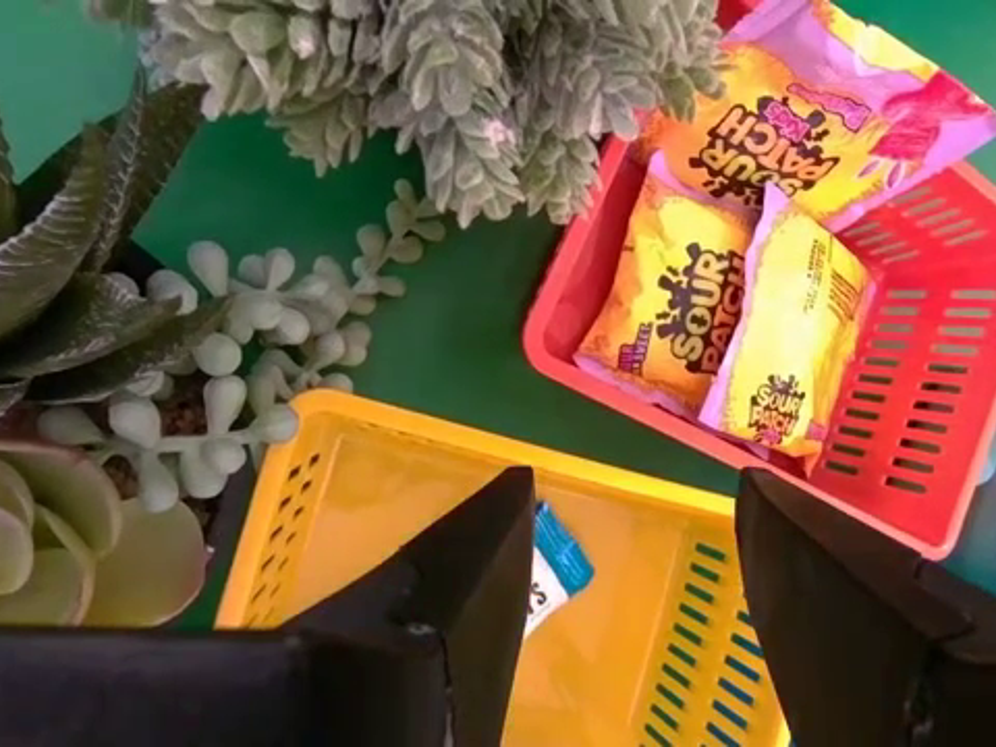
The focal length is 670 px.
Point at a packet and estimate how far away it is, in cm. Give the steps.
Location: (841, 121)
Endpoints: (753, 207), (900, 43)
Size in pixels = √((900 − 753)² + (207 − 43)²) = 220 px
Physical size ≈ 6.2 cm
Depth = focal length × physical size / size in pixels = 670 × 6.2 / 220 = 18.9 cm
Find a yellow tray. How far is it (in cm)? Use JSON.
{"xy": [642, 665], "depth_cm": 23.2}
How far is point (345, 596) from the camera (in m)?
0.064
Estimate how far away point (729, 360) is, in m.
0.203
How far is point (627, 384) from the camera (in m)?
0.208
